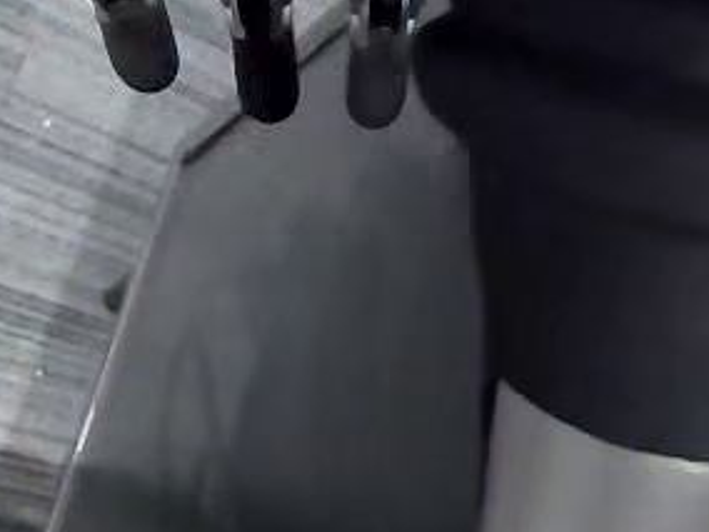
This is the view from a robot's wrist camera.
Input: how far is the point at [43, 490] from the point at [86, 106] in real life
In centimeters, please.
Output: about 29.1 centimeters
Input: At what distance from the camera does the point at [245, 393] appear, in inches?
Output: about 8.6 inches
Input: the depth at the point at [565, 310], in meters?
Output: about 0.064 meters
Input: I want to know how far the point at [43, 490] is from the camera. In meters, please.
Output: about 0.588 meters
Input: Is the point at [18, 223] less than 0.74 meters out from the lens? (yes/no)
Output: yes
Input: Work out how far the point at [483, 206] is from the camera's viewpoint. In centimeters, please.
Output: about 6.7 centimeters
